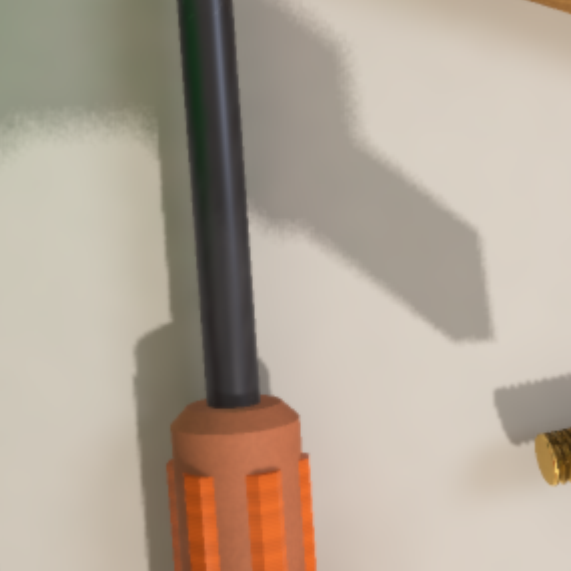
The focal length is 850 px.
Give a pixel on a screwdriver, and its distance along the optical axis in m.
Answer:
(239,479), 0.138 m

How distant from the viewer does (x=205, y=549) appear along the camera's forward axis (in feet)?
0.46

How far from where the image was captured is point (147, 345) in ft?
0.52

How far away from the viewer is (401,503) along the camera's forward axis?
164 mm

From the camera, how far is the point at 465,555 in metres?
0.17

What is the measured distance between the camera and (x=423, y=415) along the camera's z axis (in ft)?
0.54
